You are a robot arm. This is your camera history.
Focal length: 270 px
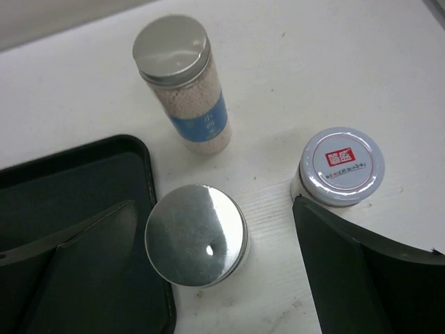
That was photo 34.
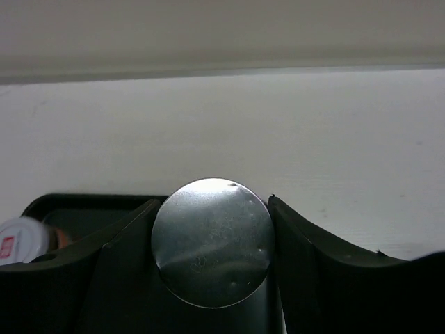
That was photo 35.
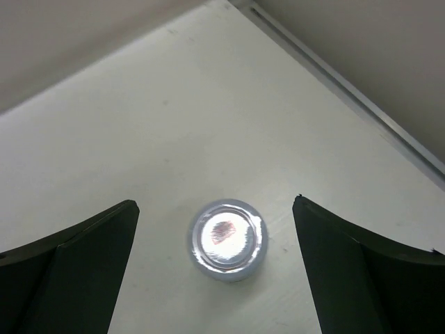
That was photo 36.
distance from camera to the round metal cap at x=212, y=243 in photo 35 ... 4.4 in
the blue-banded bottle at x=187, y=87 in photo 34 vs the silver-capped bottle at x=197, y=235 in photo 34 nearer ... the silver-capped bottle
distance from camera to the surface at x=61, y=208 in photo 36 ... 13.2 in
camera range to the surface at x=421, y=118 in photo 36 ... 13.0 in
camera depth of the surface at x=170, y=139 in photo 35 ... 16.7 in
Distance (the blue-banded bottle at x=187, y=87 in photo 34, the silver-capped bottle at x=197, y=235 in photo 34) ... 4.5 in
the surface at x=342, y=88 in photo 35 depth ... 17.4 in
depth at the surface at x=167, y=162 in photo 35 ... 16.0 in
